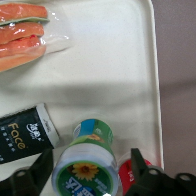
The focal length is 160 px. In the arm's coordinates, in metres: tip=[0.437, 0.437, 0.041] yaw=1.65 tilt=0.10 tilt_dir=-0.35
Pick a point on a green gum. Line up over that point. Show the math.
Green gum: pixel (89, 164)
Going straight down, the gripper lands at: (93, 152)
Offset right in the picture ≈ 0.002 m
Offset up in the picture ≈ 0.010 m, ignoring height (the point only appears below the landing spot because of the viewpoint)
Picture right, in the arm's axes = (cos(yaw), sin(yaw)) = (cos(1.65), sin(1.65)) = (-0.079, 0.997)
Picture up, in the arm's axes = (-sin(yaw), cos(yaw)) = (-0.997, -0.079)
Move = offset right * picture right + offset up * picture up = 0.002 * (-0.079, 0.997) + 0.010 * (-0.997, -0.079) = (-0.010, 0.001) m
Goal = tip + move = (0.437, 0.437) + (-0.010, 0.001) = (0.427, 0.438) m
Distance to move = sqrt((-0.010)^2 + 0.001^2) = 0.010 m
Lined up to begin with (within 0.02 m)? 0.010 < 0.02, so yes
